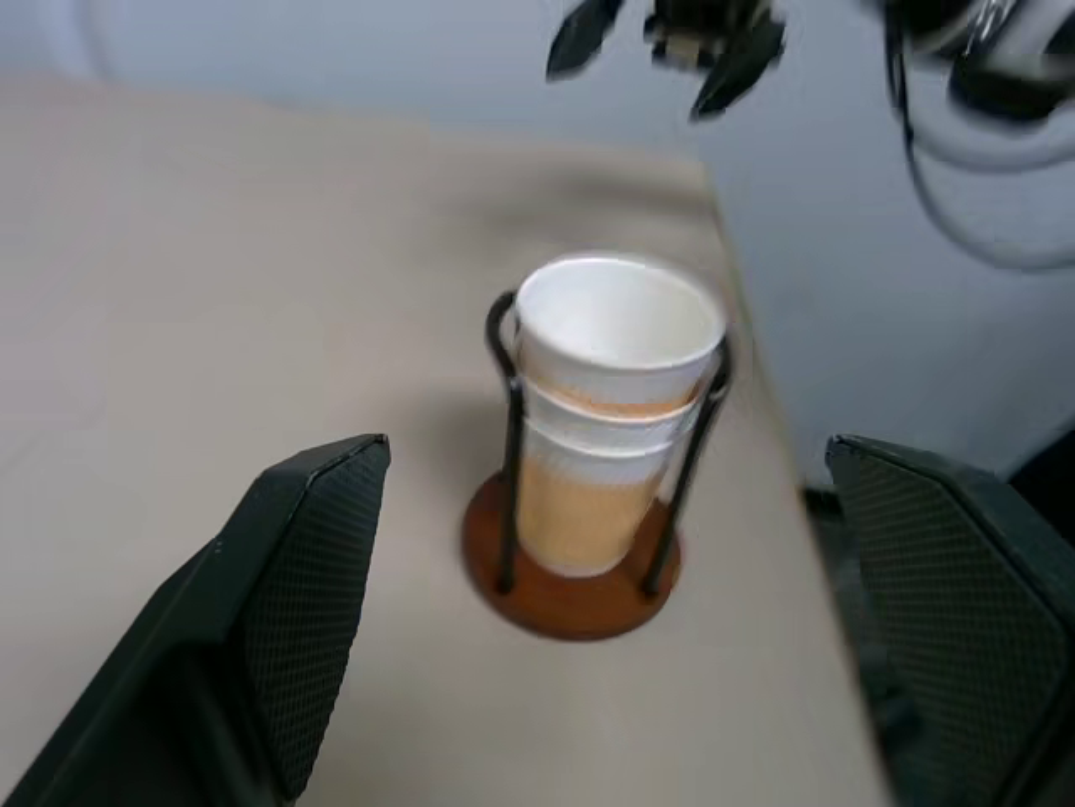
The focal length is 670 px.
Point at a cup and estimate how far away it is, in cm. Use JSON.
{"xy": [622, 335], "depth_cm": 26.2}
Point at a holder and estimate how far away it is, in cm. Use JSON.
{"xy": [602, 606], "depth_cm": 28.7}
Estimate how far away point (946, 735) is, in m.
0.073
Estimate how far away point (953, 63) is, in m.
0.353
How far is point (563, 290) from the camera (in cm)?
25.8
